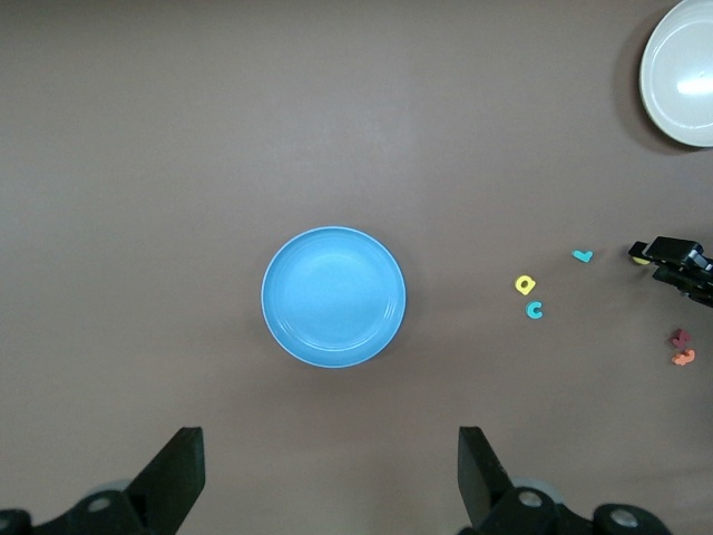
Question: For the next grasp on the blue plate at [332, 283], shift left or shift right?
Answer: My answer: left.

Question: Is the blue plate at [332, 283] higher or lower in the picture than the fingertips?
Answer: The blue plate at [332, 283] is higher in the picture.

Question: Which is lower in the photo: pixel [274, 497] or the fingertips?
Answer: Pixel [274, 497] is lower in the photo.

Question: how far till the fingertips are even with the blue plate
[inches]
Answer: The blue plate is 17.6 inches ahead.

